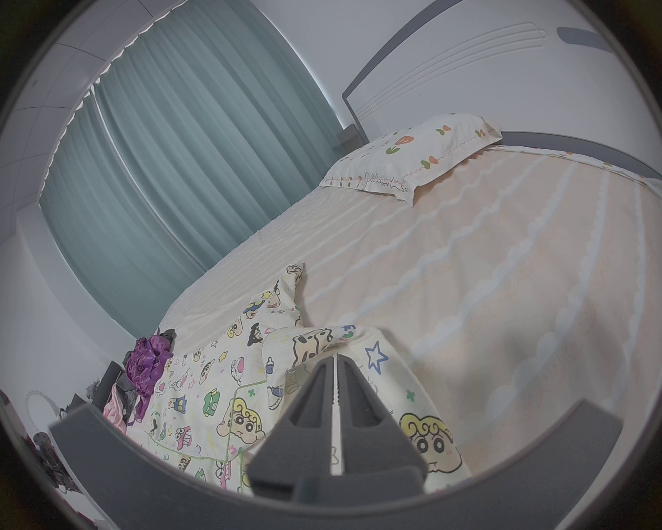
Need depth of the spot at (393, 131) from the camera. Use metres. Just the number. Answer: 0.737
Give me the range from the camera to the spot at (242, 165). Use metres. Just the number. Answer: 1.162
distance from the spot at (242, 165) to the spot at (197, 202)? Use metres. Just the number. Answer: 0.465
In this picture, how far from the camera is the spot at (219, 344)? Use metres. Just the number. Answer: 0.293
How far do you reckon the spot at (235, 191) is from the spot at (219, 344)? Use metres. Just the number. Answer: 1.293
